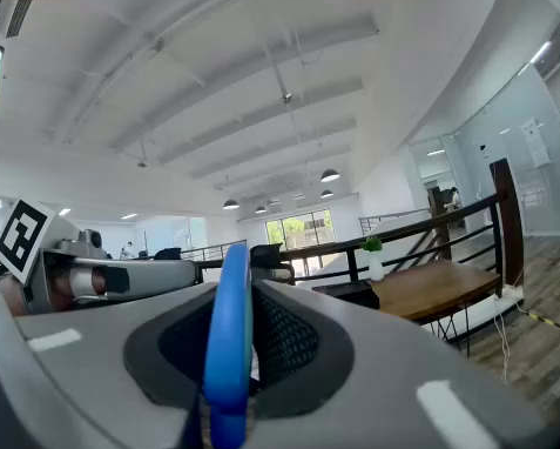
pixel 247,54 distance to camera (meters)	1.905
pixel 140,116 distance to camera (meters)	2.343
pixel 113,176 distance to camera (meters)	3.565
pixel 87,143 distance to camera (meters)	2.200
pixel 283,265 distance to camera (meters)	1.272
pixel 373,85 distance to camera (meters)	2.786
